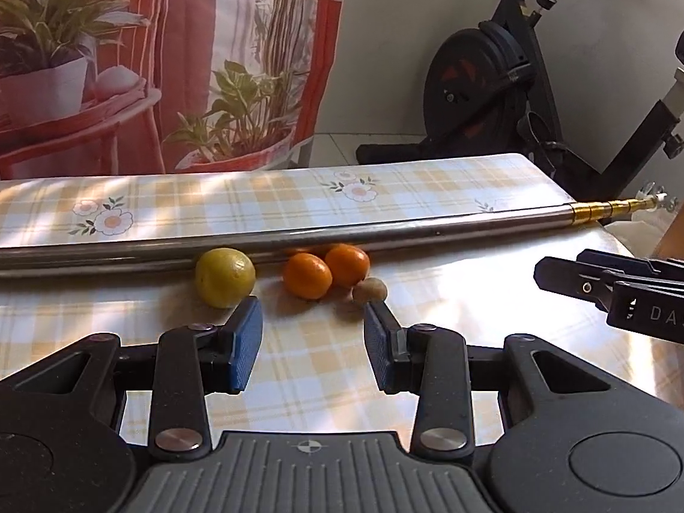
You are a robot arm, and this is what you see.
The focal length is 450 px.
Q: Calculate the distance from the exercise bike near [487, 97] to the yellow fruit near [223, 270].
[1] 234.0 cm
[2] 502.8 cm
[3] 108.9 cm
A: 3
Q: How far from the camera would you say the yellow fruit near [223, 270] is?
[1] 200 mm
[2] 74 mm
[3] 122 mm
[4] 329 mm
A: 4
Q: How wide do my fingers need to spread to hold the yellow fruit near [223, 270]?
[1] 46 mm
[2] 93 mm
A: 1
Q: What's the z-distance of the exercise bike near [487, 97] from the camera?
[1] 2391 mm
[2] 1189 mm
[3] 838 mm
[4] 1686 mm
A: 2
